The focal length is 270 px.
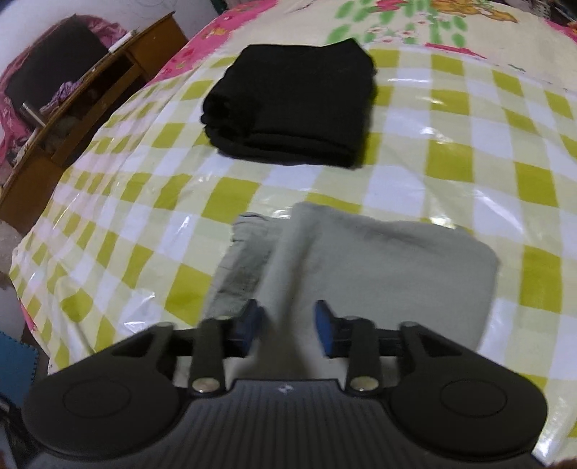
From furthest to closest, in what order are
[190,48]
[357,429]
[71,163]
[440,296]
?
[71,163]
[190,48]
[440,296]
[357,429]

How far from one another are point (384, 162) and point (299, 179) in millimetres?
93

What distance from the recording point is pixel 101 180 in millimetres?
475

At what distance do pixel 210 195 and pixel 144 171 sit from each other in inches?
7.31

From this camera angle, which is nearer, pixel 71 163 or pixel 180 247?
pixel 180 247

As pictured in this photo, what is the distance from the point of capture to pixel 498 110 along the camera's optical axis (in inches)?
9.58

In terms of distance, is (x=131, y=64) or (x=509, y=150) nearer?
(x=509, y=150)

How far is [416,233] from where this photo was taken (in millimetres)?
166

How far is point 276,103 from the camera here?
0.979 feet

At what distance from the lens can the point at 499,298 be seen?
0.546 ft

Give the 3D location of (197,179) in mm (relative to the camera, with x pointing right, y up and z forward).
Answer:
(-115, 82, 325)

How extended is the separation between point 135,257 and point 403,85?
44.0cm

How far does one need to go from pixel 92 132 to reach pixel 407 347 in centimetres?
136.5

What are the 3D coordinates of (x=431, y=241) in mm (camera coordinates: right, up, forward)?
(96, 1, 162)

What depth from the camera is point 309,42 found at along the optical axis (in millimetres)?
451

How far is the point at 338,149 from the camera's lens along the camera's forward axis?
10.29 inches

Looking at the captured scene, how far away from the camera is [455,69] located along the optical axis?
293 mm

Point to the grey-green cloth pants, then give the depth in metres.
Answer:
(390, 260), 0.171 metres
